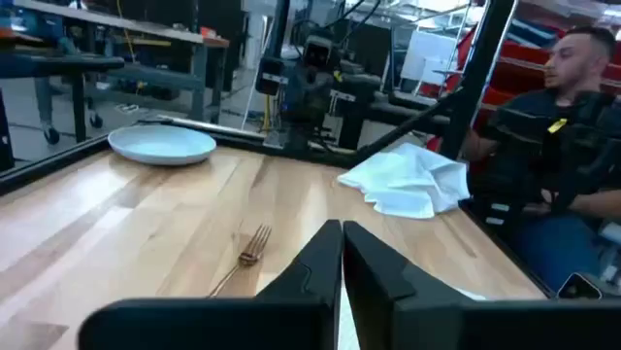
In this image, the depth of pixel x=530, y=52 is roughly 55.3 in.
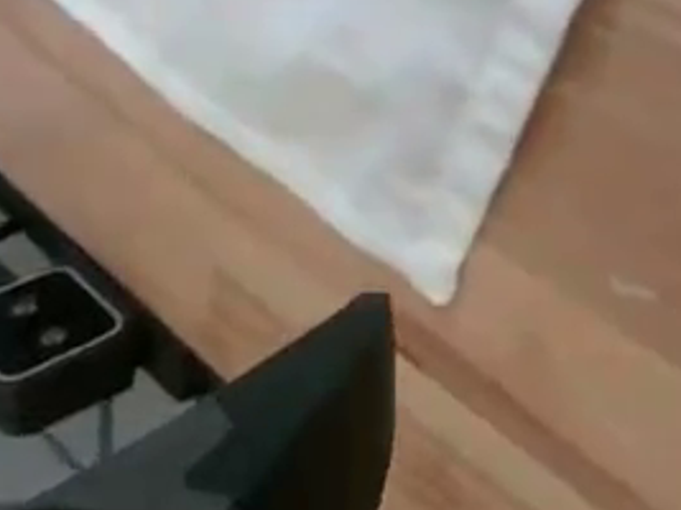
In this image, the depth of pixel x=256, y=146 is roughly 9.6 in.
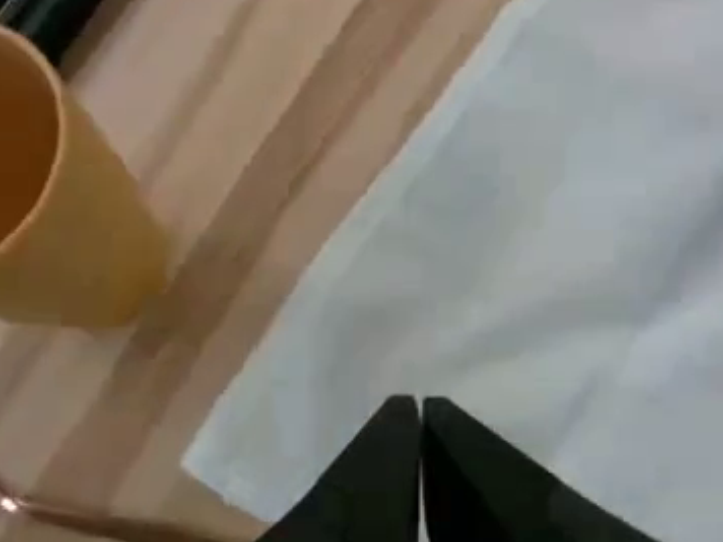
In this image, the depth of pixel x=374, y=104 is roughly 11.1 in.
